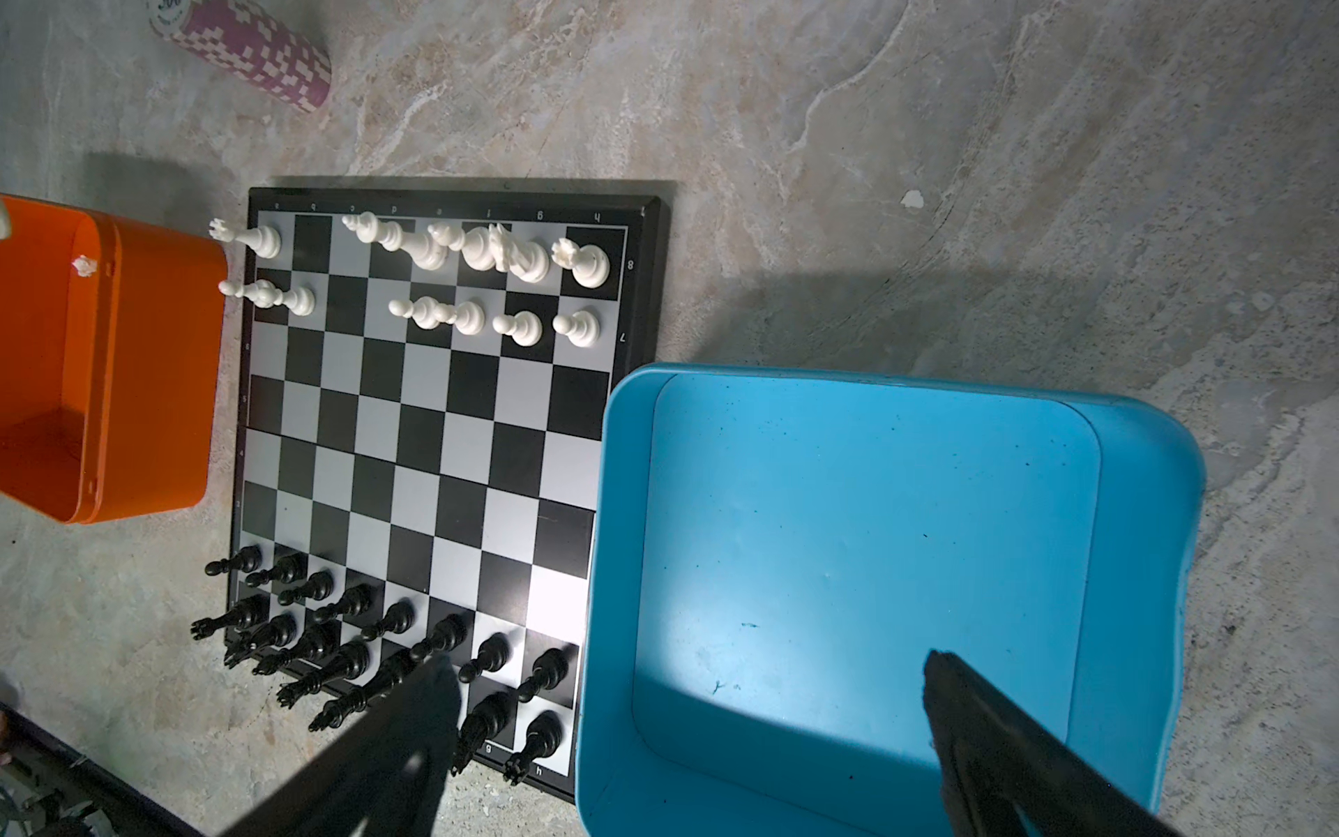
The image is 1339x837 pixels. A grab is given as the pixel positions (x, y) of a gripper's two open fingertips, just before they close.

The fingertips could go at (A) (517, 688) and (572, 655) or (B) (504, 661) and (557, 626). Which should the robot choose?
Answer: A

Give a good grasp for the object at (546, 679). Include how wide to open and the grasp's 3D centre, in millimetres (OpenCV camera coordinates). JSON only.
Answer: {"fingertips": [[524, 634], [562, 710]], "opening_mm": 39, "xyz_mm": [-72, 121, 233]}

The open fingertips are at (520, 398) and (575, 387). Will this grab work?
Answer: No

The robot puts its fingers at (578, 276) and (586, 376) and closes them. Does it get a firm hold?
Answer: No

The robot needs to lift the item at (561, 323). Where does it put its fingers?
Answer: [[551, 337], [610, 322]]

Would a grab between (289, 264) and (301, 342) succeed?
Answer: Yes

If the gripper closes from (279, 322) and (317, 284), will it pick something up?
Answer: Yes

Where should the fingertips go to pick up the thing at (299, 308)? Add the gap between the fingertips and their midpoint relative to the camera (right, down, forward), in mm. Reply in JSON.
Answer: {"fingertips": [[291, 274], [303, 331]], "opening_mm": 33, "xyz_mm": [-232, -60, 278]}

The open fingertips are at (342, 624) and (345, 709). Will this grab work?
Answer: Yes

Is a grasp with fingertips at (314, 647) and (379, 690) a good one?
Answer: No

